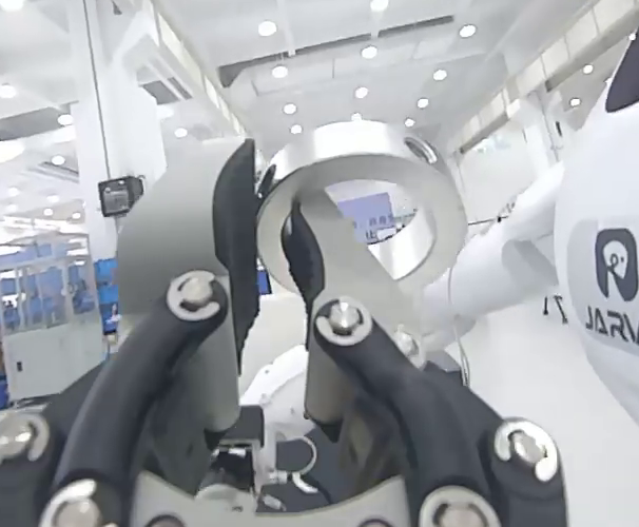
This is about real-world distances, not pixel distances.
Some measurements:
how far is it the point at (x=197, y=74) to the point at (x=25, y=136)
Reply in plain English. -> Somewhere around 276 centimetres.
Which of these two is further from the camera: the point at (x=25, y=136), the point at (x=225, y=355)? Reply in plain English. -> The point at (x=25, y=136) is the farther one.
how far away is the point at (x=393, y=26) from the camera in this shot
Reply in plain English. -> The camera is 760 centimetres from the point at (x=393, y=26).
How far off is the point at (x=520, y=327) from whoever took this picture? Reply in plain English. -> The camera is 541 centimetres from the point at (x=520, y=327).
How far do you reckon the point at (x=557, y=96) is from the point at (x=393, y=26)? Reply in plain English. -> Estimated: 274 centimetres.
what's the real distance the point at (x=62, y=196) to the point at (x=225, y=355)
Reply in plain English. -> Roughly 786 centimetres.
what depth is the point at (x=62, y=196) at
Reply in plain English. -> About 696 centimetres from the camera.
I'd like the distance from the camera to the point at (x=557, y=96). Reply in plain English. -> Maybe 782 centimetres.
